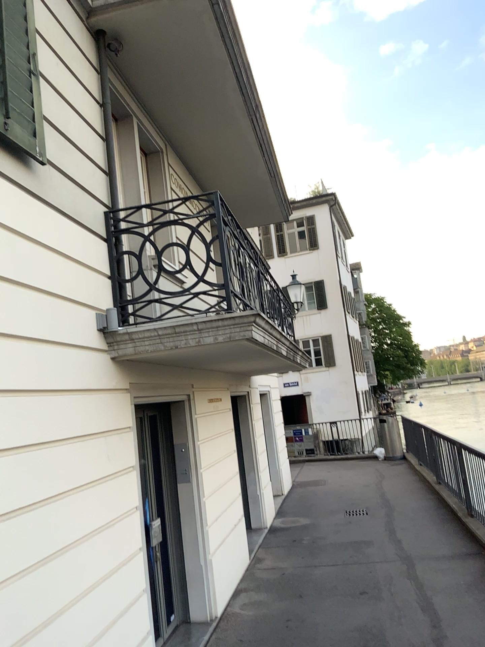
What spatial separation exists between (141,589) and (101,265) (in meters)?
2.25

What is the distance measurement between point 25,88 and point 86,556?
8.26 feet

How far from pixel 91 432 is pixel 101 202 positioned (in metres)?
1.72

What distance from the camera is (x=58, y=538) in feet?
8.97

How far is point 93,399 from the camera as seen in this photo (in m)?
3.36

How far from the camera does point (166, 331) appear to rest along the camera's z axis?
3.61 metres

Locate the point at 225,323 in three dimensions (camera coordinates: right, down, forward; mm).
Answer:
(-122, 12, 3518)

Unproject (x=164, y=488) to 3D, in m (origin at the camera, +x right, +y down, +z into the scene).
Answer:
(-0.73, 1.52, 4.95)

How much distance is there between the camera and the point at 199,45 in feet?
14.8

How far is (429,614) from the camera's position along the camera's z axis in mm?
4723

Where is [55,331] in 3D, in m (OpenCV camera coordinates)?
(-1.05, 0.05, 3.02)

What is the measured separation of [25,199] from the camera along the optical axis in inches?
114

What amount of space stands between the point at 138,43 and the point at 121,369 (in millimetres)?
2742

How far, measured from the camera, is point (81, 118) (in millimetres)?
3744

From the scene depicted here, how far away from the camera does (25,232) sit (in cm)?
285

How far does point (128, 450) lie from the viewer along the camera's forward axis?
12.3 ft
